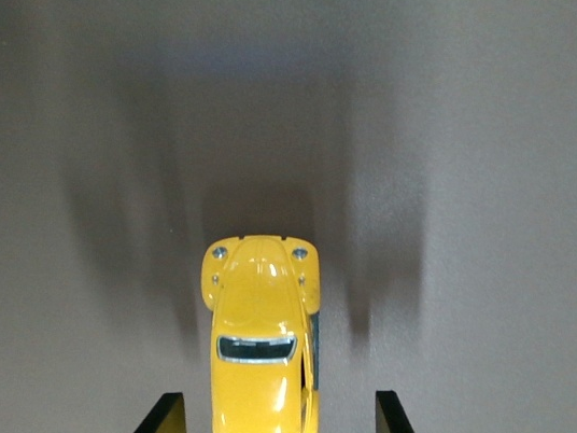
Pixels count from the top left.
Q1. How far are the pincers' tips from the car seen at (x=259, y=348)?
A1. approximately 0.039m

